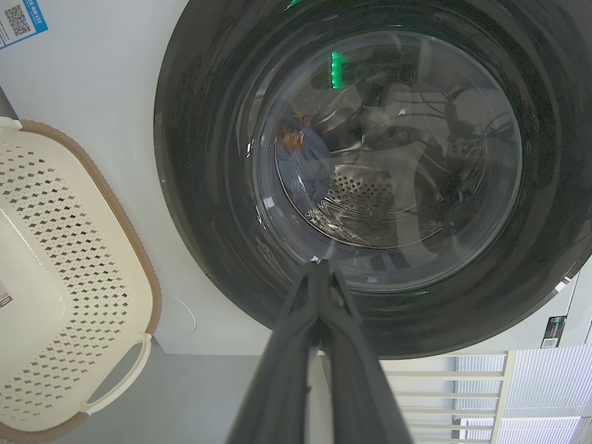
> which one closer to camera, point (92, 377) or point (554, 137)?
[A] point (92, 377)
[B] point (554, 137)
[B] point (554, 137)
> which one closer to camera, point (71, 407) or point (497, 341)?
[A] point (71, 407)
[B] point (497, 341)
[A] point (71, 407)
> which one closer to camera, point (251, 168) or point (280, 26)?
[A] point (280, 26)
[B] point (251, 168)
[A] point (280, 26)
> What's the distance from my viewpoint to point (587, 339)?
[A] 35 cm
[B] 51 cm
[A] 35 cm
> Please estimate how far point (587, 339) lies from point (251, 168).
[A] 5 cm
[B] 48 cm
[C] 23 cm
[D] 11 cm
[B] 48 cm
